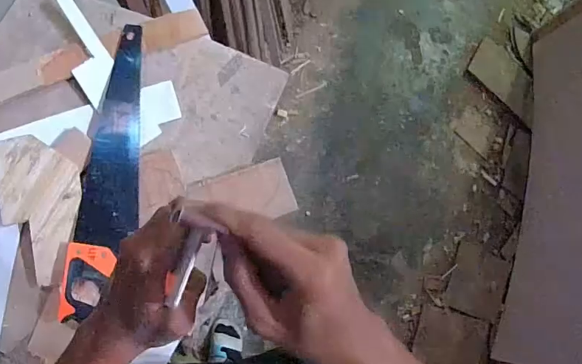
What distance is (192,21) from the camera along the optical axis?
758 millimetres

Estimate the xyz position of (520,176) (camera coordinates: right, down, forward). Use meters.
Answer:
(0.912, -0.040, 1.623)

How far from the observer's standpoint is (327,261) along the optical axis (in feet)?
0.825

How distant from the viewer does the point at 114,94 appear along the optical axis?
0.686 meters

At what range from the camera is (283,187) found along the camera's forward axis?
0.713 metres

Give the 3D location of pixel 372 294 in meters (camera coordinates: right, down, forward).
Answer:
(0.282, 0.368, 1.478)

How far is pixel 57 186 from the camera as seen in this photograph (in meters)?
0.616

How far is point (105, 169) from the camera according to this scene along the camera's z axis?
0.653 m

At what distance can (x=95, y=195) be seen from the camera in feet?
2.093

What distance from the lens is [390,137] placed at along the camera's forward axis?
1577 mm

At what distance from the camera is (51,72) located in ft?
2.196

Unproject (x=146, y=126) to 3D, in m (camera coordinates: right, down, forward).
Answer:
(-0.224, -0.090, 0.685)
